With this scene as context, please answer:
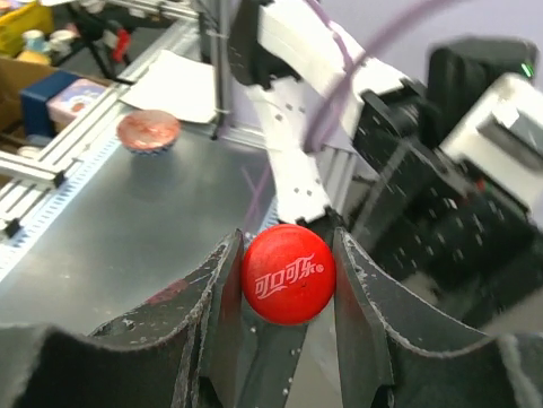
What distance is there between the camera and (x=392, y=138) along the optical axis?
1.149ft

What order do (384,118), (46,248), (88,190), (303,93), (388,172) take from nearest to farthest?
(388,172)
(384,118)
(303,93)
(46,248)
(88,190)

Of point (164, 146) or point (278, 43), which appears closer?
point (278, 43)

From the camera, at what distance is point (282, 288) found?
0.320 ft

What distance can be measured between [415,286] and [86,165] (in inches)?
29.09

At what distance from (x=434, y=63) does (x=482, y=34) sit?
0.451 metres

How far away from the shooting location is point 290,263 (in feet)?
0.374

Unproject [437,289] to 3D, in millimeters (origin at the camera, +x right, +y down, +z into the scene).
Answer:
(111, 58, 292)

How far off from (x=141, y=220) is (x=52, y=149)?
26.8 cm

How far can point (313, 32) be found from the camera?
0.439 m

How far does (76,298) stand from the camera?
693 mm

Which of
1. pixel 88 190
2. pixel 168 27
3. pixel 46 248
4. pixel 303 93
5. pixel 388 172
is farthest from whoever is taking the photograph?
pixel 168 27

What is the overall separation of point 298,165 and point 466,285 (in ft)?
1.143

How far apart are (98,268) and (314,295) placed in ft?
2.301

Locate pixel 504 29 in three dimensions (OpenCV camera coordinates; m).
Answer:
(0.361, -0.270, 0.648)

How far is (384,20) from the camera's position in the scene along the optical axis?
70.0cm

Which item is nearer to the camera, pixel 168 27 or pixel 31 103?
pixel 168 27

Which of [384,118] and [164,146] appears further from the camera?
[164,146]

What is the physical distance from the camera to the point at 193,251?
75.9 cm

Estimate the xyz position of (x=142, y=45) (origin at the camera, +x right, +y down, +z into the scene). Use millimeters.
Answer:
(-389, -479, 1343)

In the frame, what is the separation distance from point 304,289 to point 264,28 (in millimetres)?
437

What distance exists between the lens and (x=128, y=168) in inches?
34.50

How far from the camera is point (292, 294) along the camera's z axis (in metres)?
0.095
